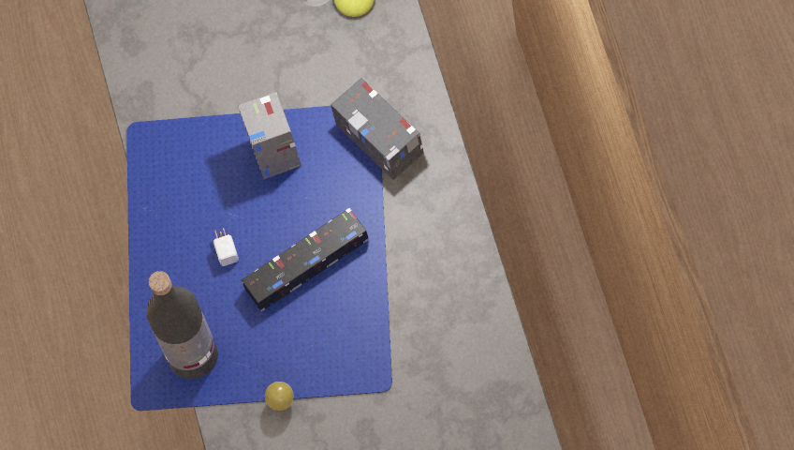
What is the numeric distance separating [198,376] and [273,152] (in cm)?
35.4

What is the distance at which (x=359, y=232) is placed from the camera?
466.4cm

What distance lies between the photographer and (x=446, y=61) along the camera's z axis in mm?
5675

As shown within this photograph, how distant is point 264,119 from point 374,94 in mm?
177

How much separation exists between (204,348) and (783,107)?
4.772 feet

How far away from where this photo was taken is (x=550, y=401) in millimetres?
5405

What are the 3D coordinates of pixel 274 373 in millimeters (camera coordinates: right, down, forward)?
(-181, 220, 4630)

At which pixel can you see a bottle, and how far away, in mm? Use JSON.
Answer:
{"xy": [181, 328], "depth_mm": 4462}

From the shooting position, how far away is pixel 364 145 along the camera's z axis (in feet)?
15.490

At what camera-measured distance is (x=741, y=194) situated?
5519 mm

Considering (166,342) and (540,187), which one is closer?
(166,342)

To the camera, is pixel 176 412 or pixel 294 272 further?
pixel 176 412

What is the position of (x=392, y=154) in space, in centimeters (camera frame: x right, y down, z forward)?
(-0.6, -10.6, 466.6)

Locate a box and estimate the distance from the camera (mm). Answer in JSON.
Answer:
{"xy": [270, 135], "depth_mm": 4638}

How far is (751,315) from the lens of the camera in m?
5.430

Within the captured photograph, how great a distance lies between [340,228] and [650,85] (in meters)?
1.120

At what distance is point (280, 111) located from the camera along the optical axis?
465.2cm

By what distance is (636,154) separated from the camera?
13.794ft
